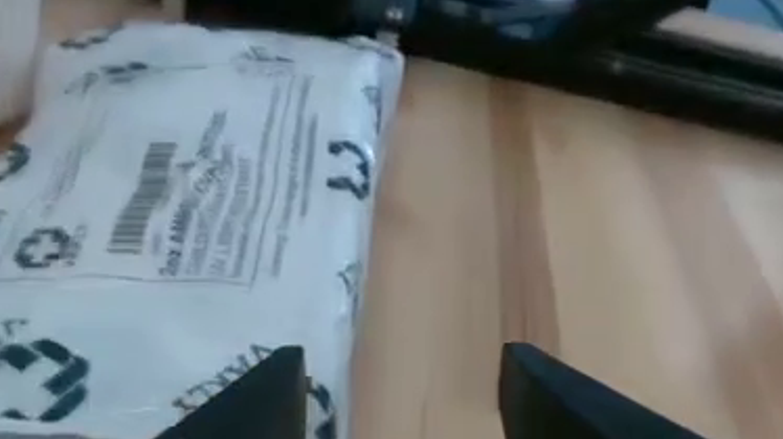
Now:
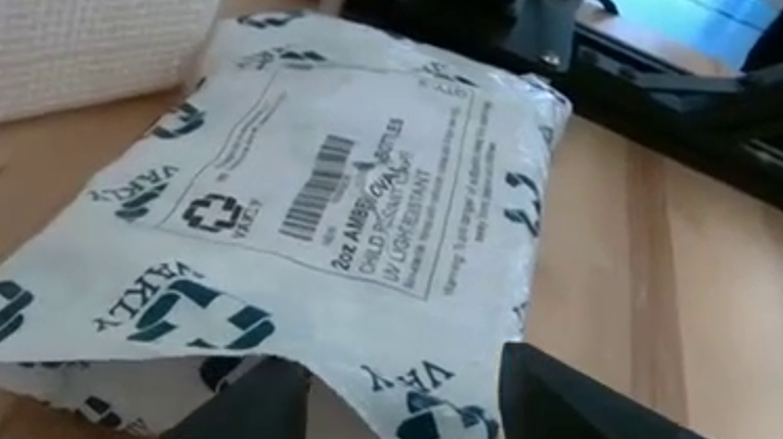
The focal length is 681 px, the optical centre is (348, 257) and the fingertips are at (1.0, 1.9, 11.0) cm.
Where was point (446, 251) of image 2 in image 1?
[269, 233]
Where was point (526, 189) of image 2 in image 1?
[349, 154]
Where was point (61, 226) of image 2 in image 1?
out of view
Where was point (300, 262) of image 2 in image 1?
[128, 277]
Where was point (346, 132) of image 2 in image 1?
[168, 136]
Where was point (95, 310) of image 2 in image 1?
out of view
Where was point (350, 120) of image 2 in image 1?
[172, 123]
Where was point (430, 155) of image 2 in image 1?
[251, 141]
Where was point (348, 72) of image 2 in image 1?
[169, 75]
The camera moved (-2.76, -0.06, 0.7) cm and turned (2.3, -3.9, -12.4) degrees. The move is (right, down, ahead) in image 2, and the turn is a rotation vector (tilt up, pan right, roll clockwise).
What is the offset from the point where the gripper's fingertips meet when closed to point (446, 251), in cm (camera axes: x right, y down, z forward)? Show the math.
Same point in image 1: (269, 233)
Lens distortion: small
Without the rotation = (269, 233) rotated by (-2.3, 3.9, 12.4) degrees = (319, 249)
Disparity in x = 319 - 446 = -127 px
Pixels from centre = 319 - 348 = -29 px
Depth = (focal length * move right - pixels from centre * move ahead) / disparity = (681 * (-2.76) - (-29) * 0.7) / (-127) = (-1879.56 - (-20.3)) / (-127) = -1859.26 / (-127) = 14.6 cm
Right of the camera = (x - centre x) * depth / focal length = (446 - 348) * 14.6 / 681 = 2.1 cm
Down from the camera = (y - centre y) * depth / focal length = (251 - 257) * 14.6 / 681 = -0.1 cm
From the fingertips = (right, down, depth) - fingertips = (2.1, -0.1, 14.6) - (1.0, 1.9, 11.0) = (1.1, -2.0, 3.6) cm
If I closed now, would that point be between the fingertips? no
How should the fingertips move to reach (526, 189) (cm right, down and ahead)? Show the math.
Same point in image 1: (349, 154)
Lens distortion: small
Without the rotation = (349, 154) rotated by (-2.3, 3.9, 12.4) degrees = (414, 189)
Disparity in x = 414 - 526 = -112 px
Pixels from centre = 414 - 348 = 66 px
Depth = (focal length * move right - pixels from centre * move ahead) / disparity = (681 * (-2.76) - 66 * 0.7) / (-112) = (-1879.56 - 46.2) / (-112) = -1925.76 / (-112) = 17.2 cm
Right of the camera = (x - centre x) * depth / focal length = (526 - 348) * 17.2 / 681 = 4.5 cm
Down from the camera = (y - centre y) * depth / focal length = (189 - 257) * 17.2 / 681 = -1.7 cm
From the fingertips = (right, down, depth) - fingertips = (4.5, -1.7, 17.2) - (1.0, 1.9, 11.0) = (3.5, -3.6, 6.2) cm
If I closed now, would that point be between the fingertips? no
